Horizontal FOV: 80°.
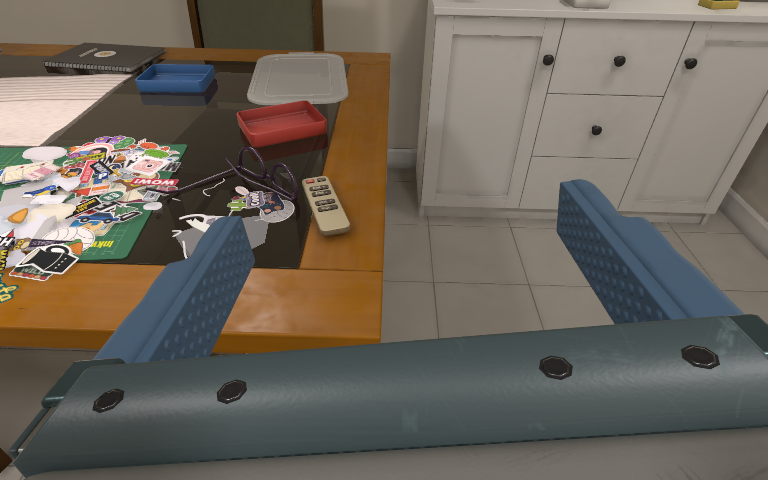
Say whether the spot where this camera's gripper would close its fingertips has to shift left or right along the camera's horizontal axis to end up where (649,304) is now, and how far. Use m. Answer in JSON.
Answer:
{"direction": "right", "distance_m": 0.053}

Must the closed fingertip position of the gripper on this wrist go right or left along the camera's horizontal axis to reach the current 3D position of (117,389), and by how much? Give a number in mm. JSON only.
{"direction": "left", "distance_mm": 50}

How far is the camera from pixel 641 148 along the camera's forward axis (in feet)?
5.422

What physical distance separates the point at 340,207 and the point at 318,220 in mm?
38

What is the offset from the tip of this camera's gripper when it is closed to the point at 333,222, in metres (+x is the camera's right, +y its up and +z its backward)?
(-0.067, 0.015, -0.392)

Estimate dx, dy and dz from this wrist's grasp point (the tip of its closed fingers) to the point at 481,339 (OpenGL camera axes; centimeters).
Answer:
(1.1, -2.2, 8.8)

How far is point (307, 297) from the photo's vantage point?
474 millimetres

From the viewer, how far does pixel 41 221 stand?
0.554 meters

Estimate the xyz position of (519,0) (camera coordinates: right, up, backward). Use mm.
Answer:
(435, 769, -1463)

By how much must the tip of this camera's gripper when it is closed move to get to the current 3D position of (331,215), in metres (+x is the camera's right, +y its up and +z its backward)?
(-0.071, 0.025, -0.404)

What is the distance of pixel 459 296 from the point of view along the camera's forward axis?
1539mm

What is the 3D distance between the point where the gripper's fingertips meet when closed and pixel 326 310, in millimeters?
314

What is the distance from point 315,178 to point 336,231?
121mm

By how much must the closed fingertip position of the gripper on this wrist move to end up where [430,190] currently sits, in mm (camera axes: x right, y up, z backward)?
(177, 188, -1620)

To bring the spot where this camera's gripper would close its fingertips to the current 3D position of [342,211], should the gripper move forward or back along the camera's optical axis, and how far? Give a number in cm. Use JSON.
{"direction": "forward", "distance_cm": 41.1}

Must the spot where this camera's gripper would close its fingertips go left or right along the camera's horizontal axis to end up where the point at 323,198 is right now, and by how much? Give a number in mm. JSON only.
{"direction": "left", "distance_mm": 85}

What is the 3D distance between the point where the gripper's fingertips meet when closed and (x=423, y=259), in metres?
1.529

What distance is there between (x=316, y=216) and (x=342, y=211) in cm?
3.3

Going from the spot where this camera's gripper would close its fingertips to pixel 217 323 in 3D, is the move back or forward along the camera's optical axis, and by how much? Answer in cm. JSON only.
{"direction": "back", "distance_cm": 2.7}

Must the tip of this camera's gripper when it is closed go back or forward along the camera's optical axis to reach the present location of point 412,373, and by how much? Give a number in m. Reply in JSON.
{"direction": "back", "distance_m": 0.093}
